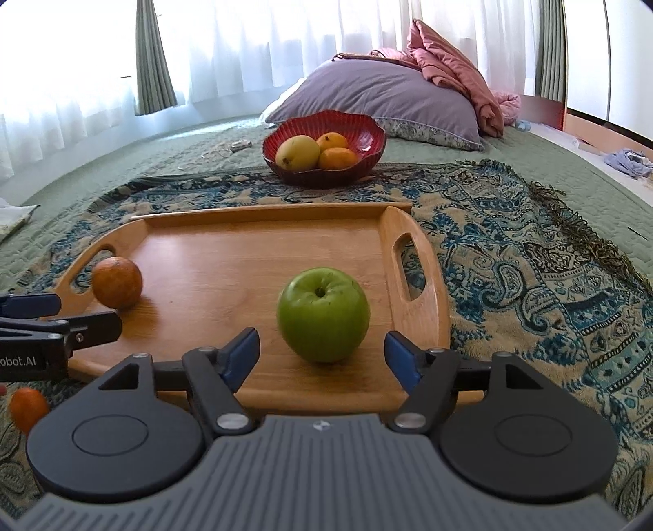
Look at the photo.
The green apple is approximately 5.6 cm in width.
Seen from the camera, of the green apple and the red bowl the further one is the red bowl.
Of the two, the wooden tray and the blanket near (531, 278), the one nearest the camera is the blanket.
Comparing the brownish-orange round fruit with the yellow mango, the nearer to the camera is the brownish-orange round fruit.
